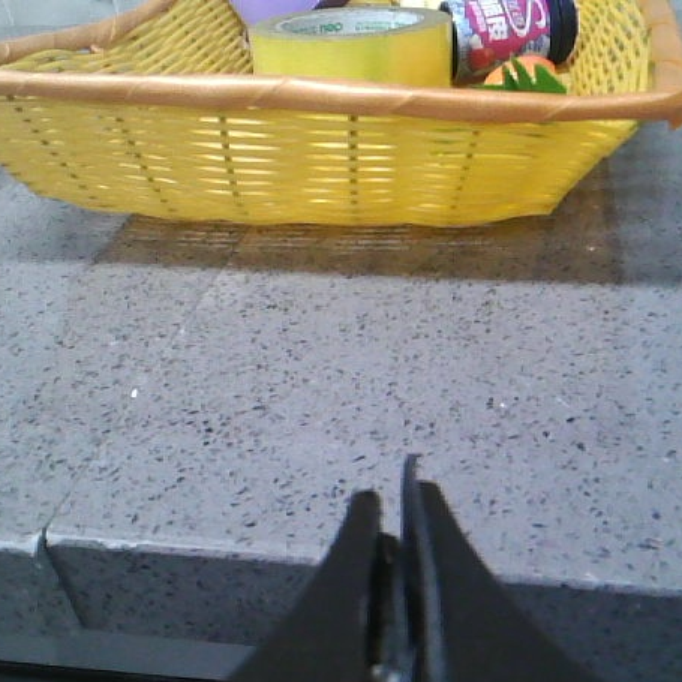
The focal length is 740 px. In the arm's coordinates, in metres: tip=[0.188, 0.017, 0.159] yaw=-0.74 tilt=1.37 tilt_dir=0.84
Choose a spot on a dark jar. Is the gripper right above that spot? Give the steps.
Dark jar: at (508, 30)
Spot straight below the gripper: below the image
Offset right in the image ≈ 0.072 m
Offset up in the image ≈ 0.399 m
Image right, in the arm's axes = (cos(yaw), sin(yaw)) = (cos(-0.74), sin(-0.74)) = (0.738, -0.674)
Image up, in the arm's axes = (-sin(yaw), cos(yaw)) = (0.674, 0.738)
Move = offset right × image right + offset up × image up = 0.072 × (0.738, -0.674) + 0.399 × (0.674, 0.738) = (0.322, 0.246) m
Goal = tip + move = (0.188, 0.017) + (0.322, 0.246) = (0.510, 0.263) m
Length of the move = √(0.322² + 0.246²) = 0.405 m
Lined up (within 0.02 m)? 0.405 ≥ 0.02, so no
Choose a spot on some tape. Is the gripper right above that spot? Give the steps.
Tape: at (351, 45)
Spot straight below the gripper: below the image
Offset right in the image ≈ -0.019 m
Offset up in the image ≈ 0.304 m
Image right, in the arm's axes = (cos(yaw), sin(yaw)) = (cos(-0.74), sin(-0.74)) = (0.738, -0.674)
Image up, in the arm's axes = (-sin(yaw), cos(yaw)) = (0.674, 0.738)
Move = offset right × image right + offset up × image up = -0.019 × (0.738, -0.674) + 0.304 × (0.674, 0.738) = (0.191, 0.237) m
Goal = tip + move = (0.188, 0.017) + (0.191, 0.237) = (0.379, 0.254) m
Length of the move = √(0.191² + 0.237²) = 0.304 m
Lined up (within 0.02 m)? 0.304 ≥ 0.02, so no
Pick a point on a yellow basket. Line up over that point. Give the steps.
Yellow basket: at (285, 143)
Spot straight below the gripper: below the image
Offset right in the image ≈ -0.038 m
Offset up in the image ≈ 0.181 m
Image right, in the arm's axes = (cos(yaw), sin(yaw)) = (cos(-0.74), sin(-0.74)) = (0.738, -0.674)
Image up, in the arm's axes = (-sin(yaw), cos(yaw)) = (0.674, 0.738)
Move = offset right × image right + offset up × image up = -0.038 × (0.738, -0.674) + 0.181 × (0.674, 0.738) = (0.094, 0.159) m
Goal = tip + move = (0.188, 0.017) + (0.094, 0.159) = (0.282, 0.176) m
Length of the move = √(0.094² + 0.159²) = 0.185 m
Already lined up (within 0.02 m)? 0.185 ≥ 0.02, so no
